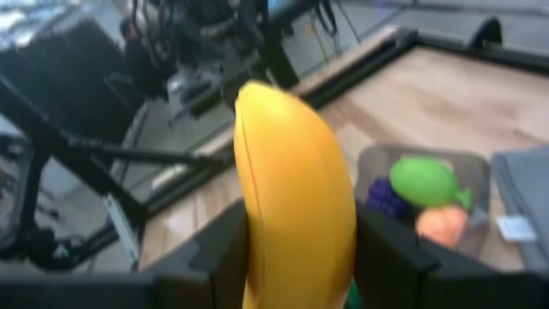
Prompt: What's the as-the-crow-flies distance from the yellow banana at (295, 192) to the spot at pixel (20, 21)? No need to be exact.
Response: 5.2m.

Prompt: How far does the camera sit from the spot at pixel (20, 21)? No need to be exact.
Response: 3.7m.

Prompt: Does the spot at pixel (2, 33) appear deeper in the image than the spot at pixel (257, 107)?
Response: Yes.

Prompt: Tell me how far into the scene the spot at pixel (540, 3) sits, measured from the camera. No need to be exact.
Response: 2.0m.

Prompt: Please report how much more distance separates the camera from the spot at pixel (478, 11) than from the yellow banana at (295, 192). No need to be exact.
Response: 2.3m.

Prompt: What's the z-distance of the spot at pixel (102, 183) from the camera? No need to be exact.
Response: 0.6m.

